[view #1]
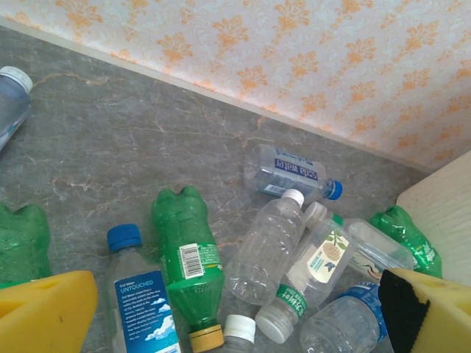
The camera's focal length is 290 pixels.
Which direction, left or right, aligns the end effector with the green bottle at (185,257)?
left

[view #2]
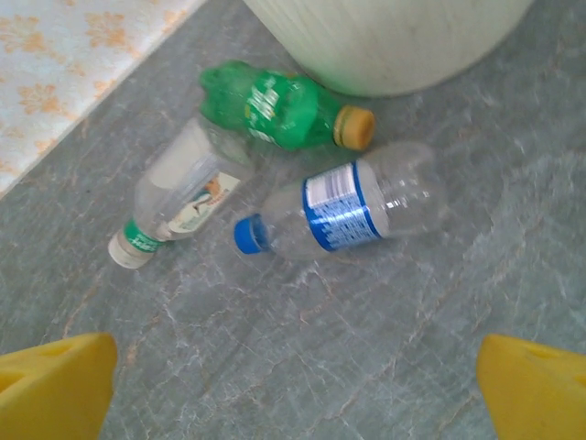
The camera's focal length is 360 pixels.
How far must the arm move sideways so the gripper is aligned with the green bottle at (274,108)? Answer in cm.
left by 2 centimeters

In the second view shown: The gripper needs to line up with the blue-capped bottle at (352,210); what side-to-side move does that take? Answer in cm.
right by 3 centimeters

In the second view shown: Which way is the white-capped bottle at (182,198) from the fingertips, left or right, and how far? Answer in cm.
left by 10 centimeters

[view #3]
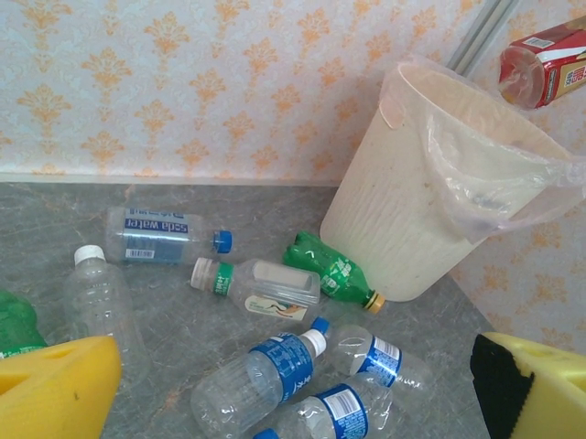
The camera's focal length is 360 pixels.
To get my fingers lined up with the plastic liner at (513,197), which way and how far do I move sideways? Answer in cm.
right by 26 centimeters

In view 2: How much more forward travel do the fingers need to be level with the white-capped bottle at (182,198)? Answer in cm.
21 centimeters

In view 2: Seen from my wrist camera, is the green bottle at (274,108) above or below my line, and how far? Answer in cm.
up by 3 centimeters

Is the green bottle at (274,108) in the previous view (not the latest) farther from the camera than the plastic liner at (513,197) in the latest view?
no

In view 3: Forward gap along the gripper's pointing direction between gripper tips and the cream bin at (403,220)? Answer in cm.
37 centimeters

